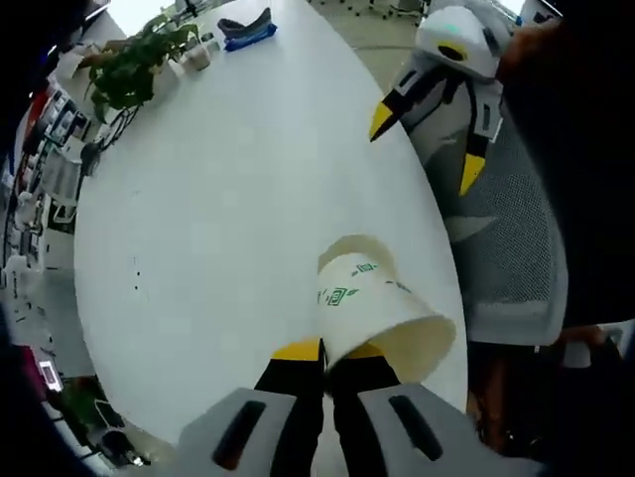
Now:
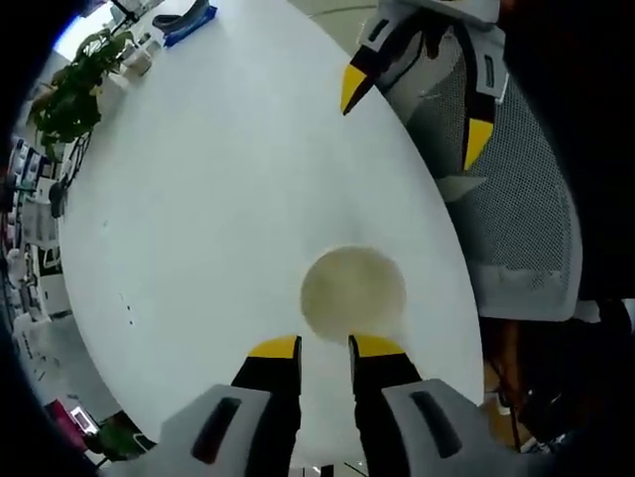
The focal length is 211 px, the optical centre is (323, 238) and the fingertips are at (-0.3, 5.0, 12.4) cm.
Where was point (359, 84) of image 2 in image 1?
[386, 119]
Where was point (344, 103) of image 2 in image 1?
[372, 133]
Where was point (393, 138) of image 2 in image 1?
[409, 170]
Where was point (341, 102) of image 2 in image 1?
[370, 132]
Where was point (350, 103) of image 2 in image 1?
[377, 133]
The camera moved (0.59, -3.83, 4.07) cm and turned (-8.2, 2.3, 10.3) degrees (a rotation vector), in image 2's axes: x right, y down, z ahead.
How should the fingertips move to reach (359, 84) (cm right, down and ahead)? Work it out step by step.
Same point in image 1: (386, 119)
Lens distortion: too large to triangulate
Depth: about 14.7 cm
Right of the camera: about 3.2 cm
Down from the camera: about -13.5 cm
From the fingertips = (right, down, depth) - fingertips = (3.2, -13.5, 14.7) - (-0.3, 5.0, 12.4) = (3.5, -18.5, 2.3) cm
Between the fingers? no
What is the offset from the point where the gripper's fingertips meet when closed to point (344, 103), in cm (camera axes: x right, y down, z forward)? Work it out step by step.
Same point in image 1: (372, 133)
Lens distortion: too large to triangulate
Depth: about 16.8 cm
Right of the camera: about 2.0 cm
Down from the camera: about -12.6 cm
From the fingertips = (right, down, depth) - fingertips = (2.0, -12.6, 16.8) - (-0.3, 5.0, 12.4) = (2.3, -17.6, 4.4) cm
Between the fingers? no
